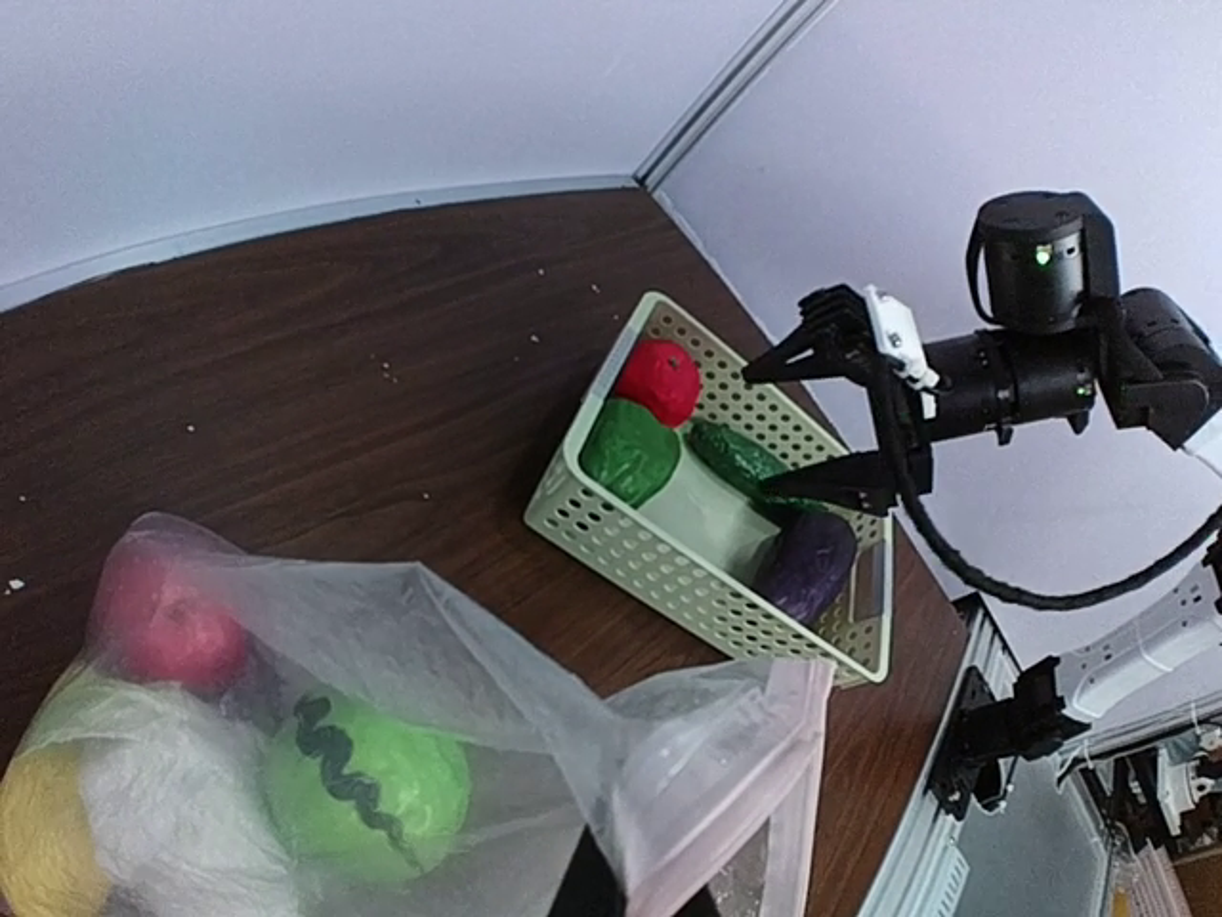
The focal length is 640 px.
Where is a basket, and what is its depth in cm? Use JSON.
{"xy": [680, 553], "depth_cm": 39.1}
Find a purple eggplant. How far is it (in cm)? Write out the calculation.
Pixel: (808, 564)
Endpoints: (775, 539), (845, 586)
Apparent size = sqrt((845 - 775)**2 + (586 - 539)**2) = 84 px
Real size ~ 6.9 cm
Distance = focal length * real size / apparent size = 640 * 6.9 / 84 = 52.6 cm
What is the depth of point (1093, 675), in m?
0.466
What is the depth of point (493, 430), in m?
0.448
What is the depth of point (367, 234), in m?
0.464
